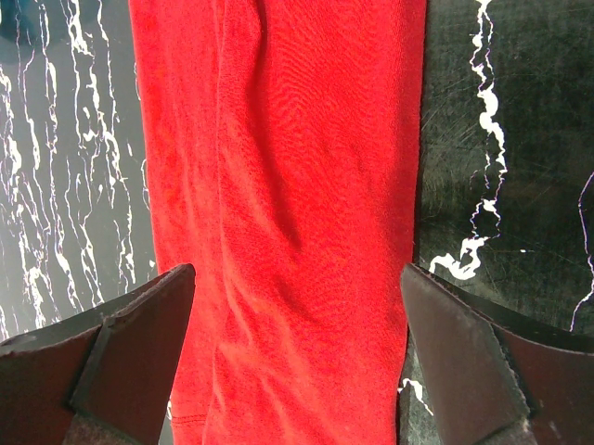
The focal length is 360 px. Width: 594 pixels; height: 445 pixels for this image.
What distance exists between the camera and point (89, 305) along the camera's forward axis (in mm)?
371

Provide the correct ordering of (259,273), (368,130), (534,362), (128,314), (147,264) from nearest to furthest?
1. (534,362)
2. (128,314)
3. (368,130)
4. (259,273)
5. (147,264)

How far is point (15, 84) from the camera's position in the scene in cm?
38.6

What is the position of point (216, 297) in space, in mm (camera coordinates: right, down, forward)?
(-59, 50, 255)

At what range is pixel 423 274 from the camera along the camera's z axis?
0.415 ft

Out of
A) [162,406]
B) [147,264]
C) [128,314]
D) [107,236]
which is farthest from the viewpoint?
[107,236]

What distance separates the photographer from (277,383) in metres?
0.23

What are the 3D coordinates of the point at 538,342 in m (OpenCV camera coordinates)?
(0.046, 0.023, 0.070)

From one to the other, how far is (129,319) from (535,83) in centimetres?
17.0

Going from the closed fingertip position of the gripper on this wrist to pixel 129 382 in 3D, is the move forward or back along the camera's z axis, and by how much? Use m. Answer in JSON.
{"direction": "back", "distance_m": 0.056}

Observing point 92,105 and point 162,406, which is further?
point 92,105

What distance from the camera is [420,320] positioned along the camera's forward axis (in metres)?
0.13

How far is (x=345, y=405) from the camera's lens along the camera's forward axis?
21.0cm

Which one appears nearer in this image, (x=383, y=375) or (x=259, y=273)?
(x=383, y=375)

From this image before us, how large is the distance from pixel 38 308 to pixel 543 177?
20.80 inches

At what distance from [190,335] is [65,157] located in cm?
22.4

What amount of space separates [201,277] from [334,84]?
0.529 ft

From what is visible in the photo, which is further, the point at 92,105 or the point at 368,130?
the point at 92,105

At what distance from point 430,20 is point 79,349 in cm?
18.1

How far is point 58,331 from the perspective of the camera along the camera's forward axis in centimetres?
8.2

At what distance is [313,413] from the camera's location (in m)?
0.22

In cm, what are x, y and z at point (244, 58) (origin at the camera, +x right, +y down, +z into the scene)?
(-3.1, -9.1, 19.7)

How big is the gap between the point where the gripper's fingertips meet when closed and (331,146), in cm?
7.7

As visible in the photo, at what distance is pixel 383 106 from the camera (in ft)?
0.57

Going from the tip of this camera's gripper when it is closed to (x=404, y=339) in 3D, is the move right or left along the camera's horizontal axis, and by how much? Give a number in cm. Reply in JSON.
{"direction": "right", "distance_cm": 5.5}

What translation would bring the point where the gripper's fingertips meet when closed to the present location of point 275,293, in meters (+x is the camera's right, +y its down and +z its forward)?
(-0.013, 0.020, 0.066)

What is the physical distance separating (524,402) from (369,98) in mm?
147
